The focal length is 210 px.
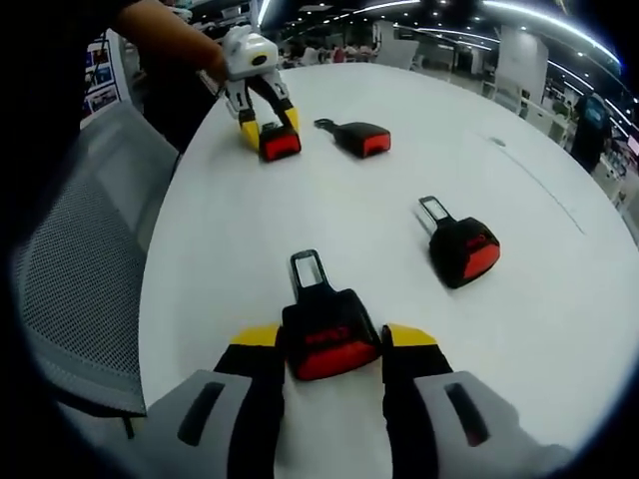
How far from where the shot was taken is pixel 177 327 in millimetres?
123

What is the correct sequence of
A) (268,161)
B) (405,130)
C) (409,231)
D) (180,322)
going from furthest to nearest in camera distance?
(405,130), (268,161), (409,231), (180,322)

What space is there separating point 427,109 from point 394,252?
0.482 metres

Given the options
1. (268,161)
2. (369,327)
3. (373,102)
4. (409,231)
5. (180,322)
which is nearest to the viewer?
(369,327)

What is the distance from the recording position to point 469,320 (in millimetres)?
116

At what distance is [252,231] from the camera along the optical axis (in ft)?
0.609

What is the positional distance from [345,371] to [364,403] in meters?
0.027

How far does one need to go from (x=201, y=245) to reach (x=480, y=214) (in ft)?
0.950

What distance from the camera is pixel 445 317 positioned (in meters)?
0.121

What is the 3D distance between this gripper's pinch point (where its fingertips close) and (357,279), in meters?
0.041

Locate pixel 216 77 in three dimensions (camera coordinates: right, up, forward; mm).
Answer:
(-187, 270, 248)

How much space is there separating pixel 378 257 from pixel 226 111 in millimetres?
690

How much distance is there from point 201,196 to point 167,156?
198 millimetres

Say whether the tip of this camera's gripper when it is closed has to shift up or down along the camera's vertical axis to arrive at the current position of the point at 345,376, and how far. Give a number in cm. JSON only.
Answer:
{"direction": "down", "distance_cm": 2.2}

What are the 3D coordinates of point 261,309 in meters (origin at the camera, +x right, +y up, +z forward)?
(-0.045, -0.052, 0.136)

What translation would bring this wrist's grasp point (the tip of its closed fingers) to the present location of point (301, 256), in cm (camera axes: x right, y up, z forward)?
(-2.3, 4.5, 3.5)

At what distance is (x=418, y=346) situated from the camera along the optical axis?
77 mm

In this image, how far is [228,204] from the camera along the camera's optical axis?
216 mm

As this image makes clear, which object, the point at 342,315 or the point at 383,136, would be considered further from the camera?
the point at 383,136

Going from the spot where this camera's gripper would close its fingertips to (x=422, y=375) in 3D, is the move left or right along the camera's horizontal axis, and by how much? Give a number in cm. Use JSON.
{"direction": "right", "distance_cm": 3.1}

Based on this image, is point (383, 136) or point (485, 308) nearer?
point (485, 308)

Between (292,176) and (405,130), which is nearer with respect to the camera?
(292,176)

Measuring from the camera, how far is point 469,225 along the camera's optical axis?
5.51 inches

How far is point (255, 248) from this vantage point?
6.76 inches

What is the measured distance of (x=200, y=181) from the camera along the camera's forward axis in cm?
26.0

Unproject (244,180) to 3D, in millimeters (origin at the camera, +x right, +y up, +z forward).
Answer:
(-103, 69, 246)

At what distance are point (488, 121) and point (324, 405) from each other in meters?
0.746
